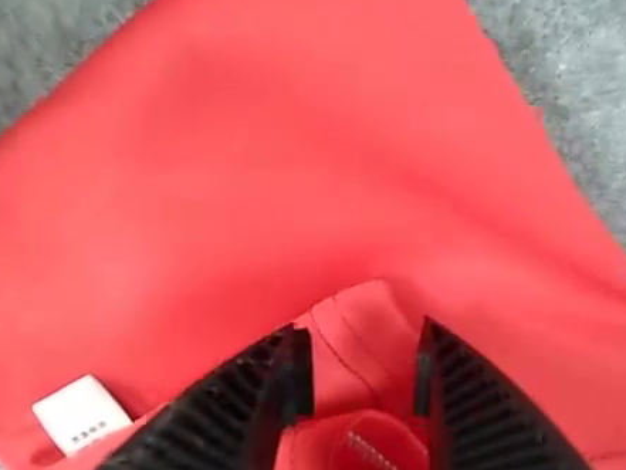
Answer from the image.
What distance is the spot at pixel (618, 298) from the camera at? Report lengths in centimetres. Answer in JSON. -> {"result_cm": 15.3}
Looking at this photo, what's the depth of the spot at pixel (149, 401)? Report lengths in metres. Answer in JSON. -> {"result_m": 0.181}
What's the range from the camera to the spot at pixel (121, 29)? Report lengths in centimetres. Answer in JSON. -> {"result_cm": 14.1}
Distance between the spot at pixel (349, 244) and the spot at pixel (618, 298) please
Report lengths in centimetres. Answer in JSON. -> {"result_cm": 6.7}
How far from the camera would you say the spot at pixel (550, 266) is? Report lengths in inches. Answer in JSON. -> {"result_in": 6.0}
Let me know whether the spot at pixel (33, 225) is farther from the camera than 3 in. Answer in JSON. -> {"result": true}
